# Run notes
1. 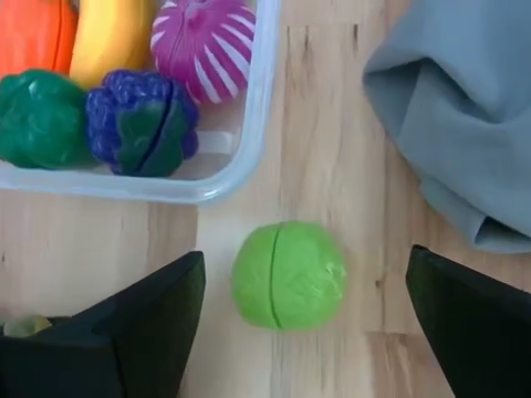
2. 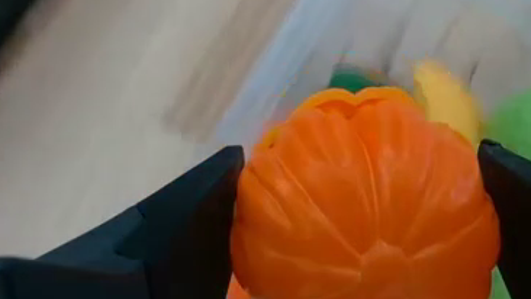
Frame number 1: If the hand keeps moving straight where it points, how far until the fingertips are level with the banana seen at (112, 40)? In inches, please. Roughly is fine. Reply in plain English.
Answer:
4 in along the approach axis.
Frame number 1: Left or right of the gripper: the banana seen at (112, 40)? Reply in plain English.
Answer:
Easy: left.
